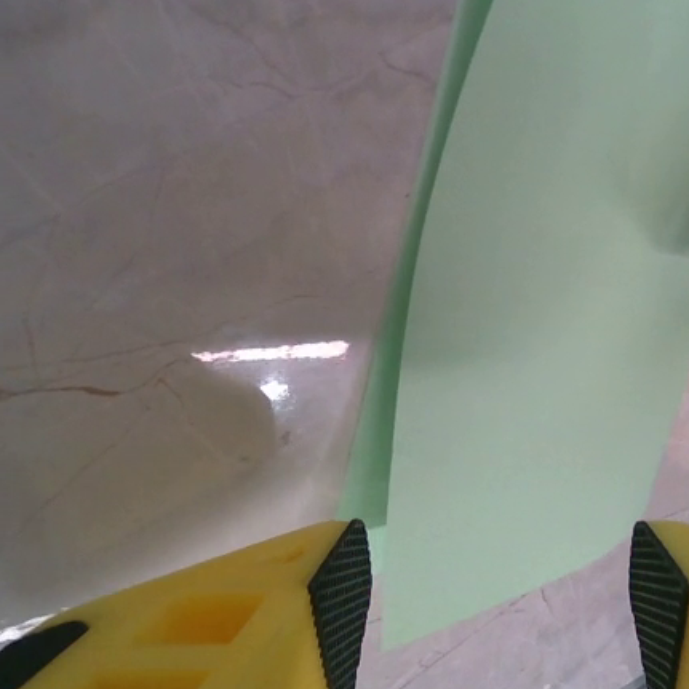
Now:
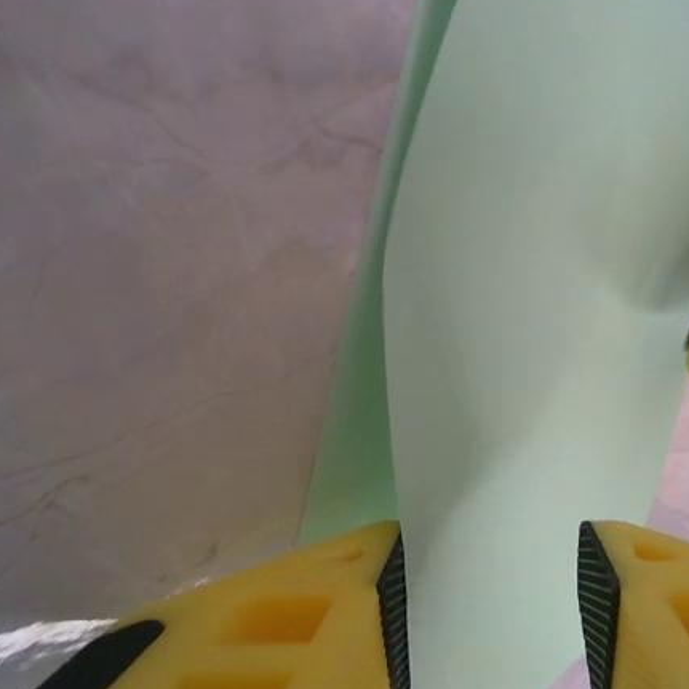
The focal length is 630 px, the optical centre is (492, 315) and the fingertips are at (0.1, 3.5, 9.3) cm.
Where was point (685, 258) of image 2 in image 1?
out of view
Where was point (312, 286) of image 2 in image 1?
[374, 205]
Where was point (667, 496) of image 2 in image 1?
[683, 436]
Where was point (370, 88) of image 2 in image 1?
[428, 27]
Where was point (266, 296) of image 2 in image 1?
[336, 211]
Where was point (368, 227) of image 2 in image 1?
[422, 154]
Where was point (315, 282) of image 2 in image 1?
[377, 201]
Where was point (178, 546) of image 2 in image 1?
[258, 432]
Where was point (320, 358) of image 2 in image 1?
[379, 270]
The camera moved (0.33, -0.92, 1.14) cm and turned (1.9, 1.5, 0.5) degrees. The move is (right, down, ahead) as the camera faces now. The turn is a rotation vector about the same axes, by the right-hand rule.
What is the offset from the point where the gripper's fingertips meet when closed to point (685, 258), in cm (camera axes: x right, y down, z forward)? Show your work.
Match in image 1: out of view, so can't triangulate
Estimated depth ≈ 13.5 cm
Right of the camera = (x - centre x) · depth / focal length = (685 - 492) · 13.5 / 630 = 4.1 cm
Down from the camera = (y - centre y) · depth / focal length = (258 - 315) · 13.5 / 630 = -1.2 cm
Offset = (right, down, depth) - fingertips = (4.1, -1.2, 13.5) - (0.1, 3.5, 9.3) = (4.0, -4.7, 4.2) cm
If I closed now, would that point be between the fingertips? no
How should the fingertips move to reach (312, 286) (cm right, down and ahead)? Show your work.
Match in image 1: (374, 205)
Lens distortion: small
With the camera's turn undone = (374, 205) rotated by (-1.9, -1.5, -0.5) degrees = (357, 227)
Parallax in y = 227 - 286 = -59 px
Pixels from centre = 227 - 315 = -88 px
Depth = (focal length · move down - pixels from centre · move ahead) / parallax = (630 · (-0.92) - (-88) · 1.14) / (-59) = (-579.6 - (-100.32)) / (-59) = -479.28 / (-59) = 8.1 cm
Right of the camera = (x - centre x) · depth / focal length = (312 - 492) · 8.1 / 630 = -2.3 cm
Down from the camera = (y - centre y) · depth / focal length = (286 - 315) · 8.1 / 630 = -0.4 cm
Offset = (right, down, depth) - fingertips = (-2.3, -0.4, 8.1) - (0.1, 3.5, 9.3) = (-2.4, -3.9, -1.2) cm
If I closed now, would that point be between the fingertips? no
